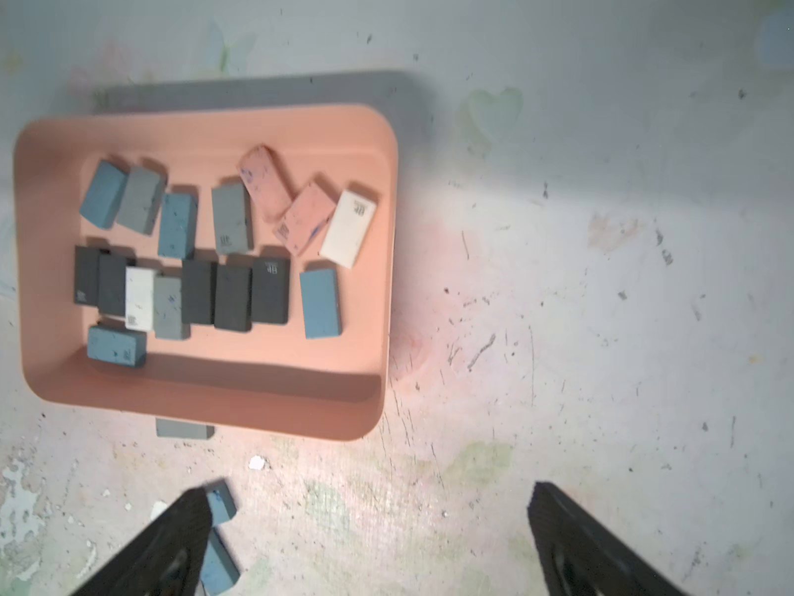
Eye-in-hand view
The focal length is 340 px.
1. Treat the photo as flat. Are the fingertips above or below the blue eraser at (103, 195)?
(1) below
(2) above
(1) below
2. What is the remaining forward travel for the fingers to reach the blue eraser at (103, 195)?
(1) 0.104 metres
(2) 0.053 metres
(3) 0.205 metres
(3) 0.205 metres
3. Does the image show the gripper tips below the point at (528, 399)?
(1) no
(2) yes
(2) yes
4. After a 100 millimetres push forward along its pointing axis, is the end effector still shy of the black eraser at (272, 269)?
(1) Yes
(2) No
(1) Yes
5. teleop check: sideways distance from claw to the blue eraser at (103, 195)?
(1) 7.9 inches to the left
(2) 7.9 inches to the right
(1) 7.9 inches to the left
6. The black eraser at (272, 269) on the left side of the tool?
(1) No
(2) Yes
(2) Yes
